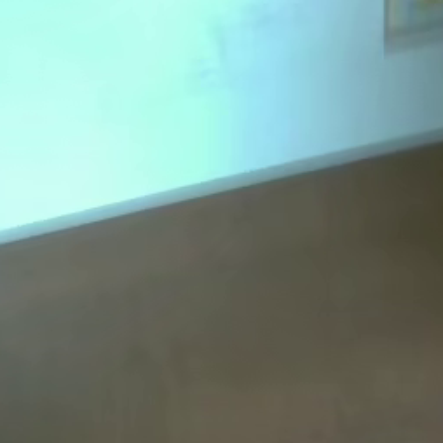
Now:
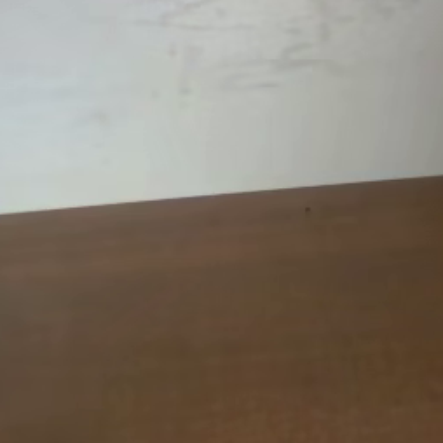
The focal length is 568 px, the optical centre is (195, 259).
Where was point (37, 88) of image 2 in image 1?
out of view
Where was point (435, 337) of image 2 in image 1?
[336, 317]
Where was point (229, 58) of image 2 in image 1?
[143, 83]
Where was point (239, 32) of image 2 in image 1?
[148, 60]
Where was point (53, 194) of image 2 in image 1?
[2, 221]
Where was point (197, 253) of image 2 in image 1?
[140, 264]
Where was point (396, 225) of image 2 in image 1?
[305, 214]
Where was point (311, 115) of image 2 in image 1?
[222, 122]
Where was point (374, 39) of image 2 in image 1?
[267, 51]
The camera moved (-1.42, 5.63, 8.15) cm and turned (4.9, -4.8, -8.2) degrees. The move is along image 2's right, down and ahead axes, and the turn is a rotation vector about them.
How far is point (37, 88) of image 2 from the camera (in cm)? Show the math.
Match in image 1: out of view, so can't triangulate
Depth ≈ 57.1 cm
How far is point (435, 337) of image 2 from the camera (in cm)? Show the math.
Match in image 1: (336, 317)
Lens distortion: small
Corrected for the turn = (336, 317) rotated by (-4.9, 4.8, 8.2) degrees = (376, 392)
Parallax in x = 376 − 435 = -59 px
Pixels from centre = 376 − 195 = 181 px
Depth = (focal length × move right − pixels from centre × move ahead) / parallax = (568 × (-1.42) − 181 × 8.15) / (-59) = (-806.56 − 1475.15) / (-59) = -2281.71 / (-59) = 38.7 cm
